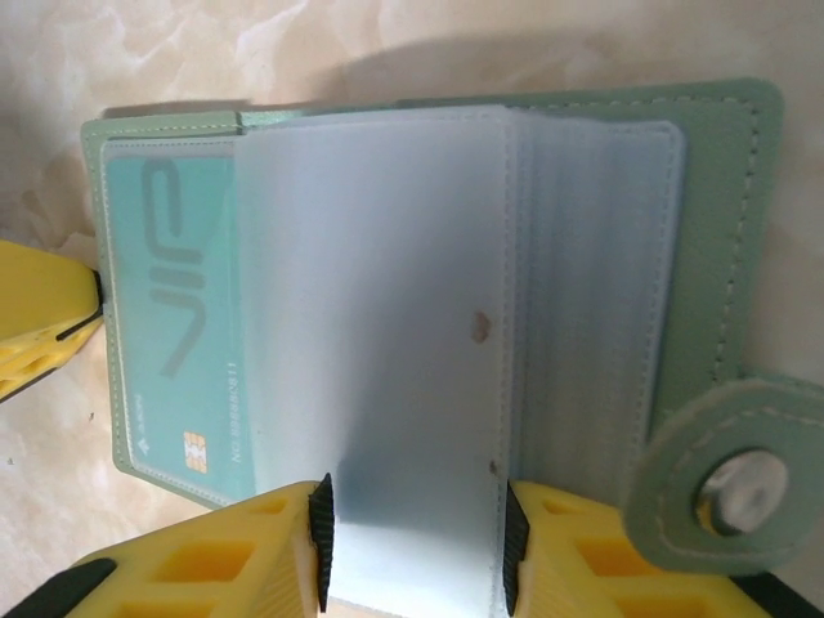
<question>With the gripper fixed, is moving the pale teal card at pixel [169, 349] to the right what it would take to align them?</question>
<answer>Yes</answer>
<question>In this gripper-camera shot, is the translucent sleeve page at pixel [375, 310] positioned within 91 mm of the fingertips, measured point to point?</question>
<answer>Yes</answer>
<question>Does sliding the pale teal card at pixel [169, 349] across to the translucent sleeve page at pixel [375, 310] bring it closer to the camera or take it farther from the camera?</question>
<answer>Closer</answer>
